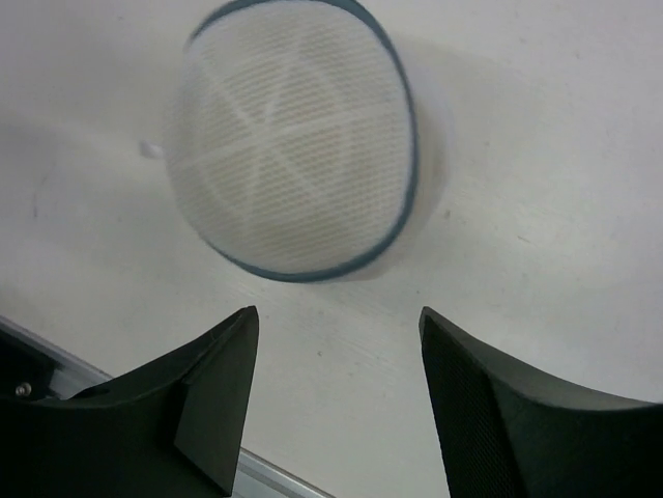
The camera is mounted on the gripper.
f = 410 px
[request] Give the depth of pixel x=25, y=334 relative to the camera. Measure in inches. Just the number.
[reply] 16.1
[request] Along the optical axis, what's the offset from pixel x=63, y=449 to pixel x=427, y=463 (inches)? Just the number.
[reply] 11.7
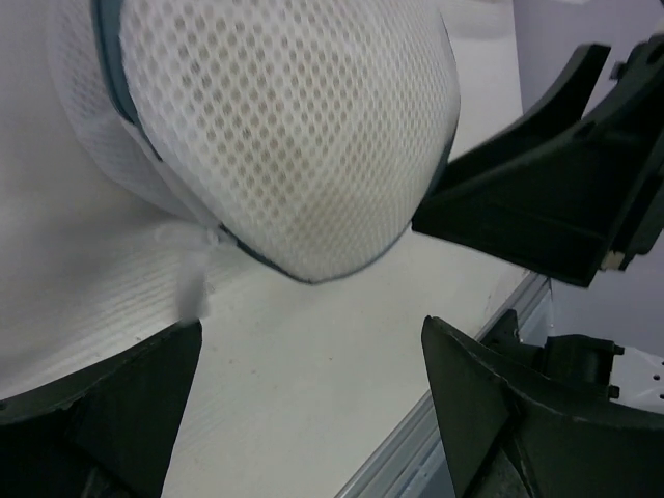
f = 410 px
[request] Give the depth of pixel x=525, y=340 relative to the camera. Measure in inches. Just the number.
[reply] 25.7
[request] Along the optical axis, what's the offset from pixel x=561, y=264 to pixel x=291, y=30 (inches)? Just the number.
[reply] -2.5
